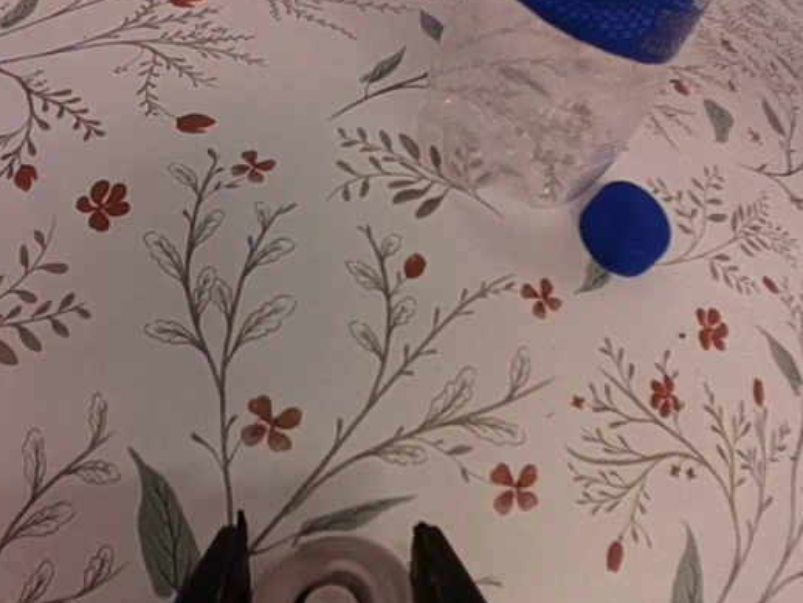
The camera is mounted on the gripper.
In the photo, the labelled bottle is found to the right of the gripper.
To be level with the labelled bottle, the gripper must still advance 2.0 inches.
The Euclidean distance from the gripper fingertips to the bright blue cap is 5.0 inches.
